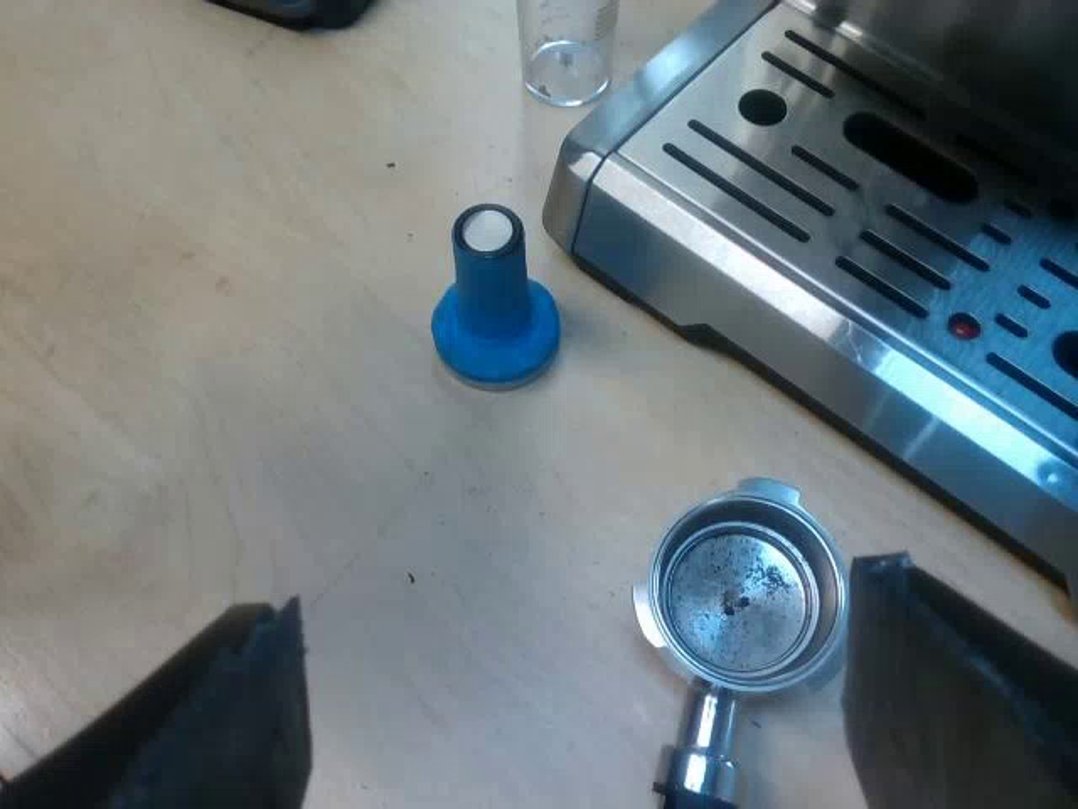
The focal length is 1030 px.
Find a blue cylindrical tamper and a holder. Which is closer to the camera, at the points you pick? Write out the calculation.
Blue cylindrical tamper: at (492, 312), depth ≈ 38.2 cm
Holder: at (747, 590), depth ≈ 32.3 cm
Depths: 32.3 < 38.2
Closer: holder
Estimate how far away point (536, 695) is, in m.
0.354
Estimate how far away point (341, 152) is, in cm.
46.1
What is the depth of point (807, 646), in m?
0.309
